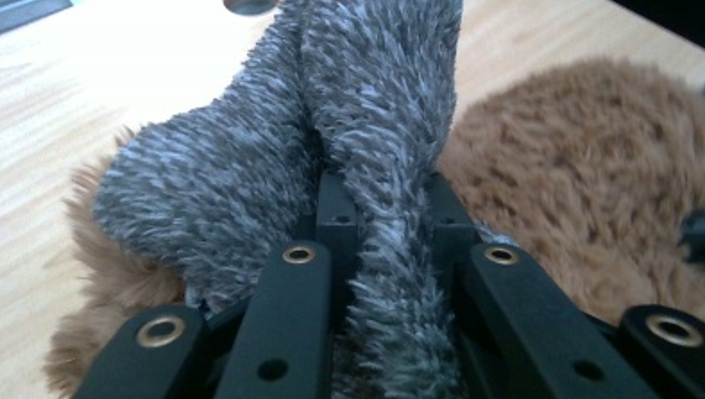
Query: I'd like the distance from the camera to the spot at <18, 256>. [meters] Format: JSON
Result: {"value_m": 0.217}
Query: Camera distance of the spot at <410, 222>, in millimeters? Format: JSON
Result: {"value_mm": 89}
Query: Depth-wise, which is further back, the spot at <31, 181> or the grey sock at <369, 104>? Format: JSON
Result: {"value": "spot at <31, 181>"}
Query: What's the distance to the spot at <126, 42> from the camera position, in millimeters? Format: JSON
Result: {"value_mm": 308}
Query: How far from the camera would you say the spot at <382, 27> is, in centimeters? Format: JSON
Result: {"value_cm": 10.1}
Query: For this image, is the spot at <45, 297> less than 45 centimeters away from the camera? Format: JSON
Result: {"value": true}
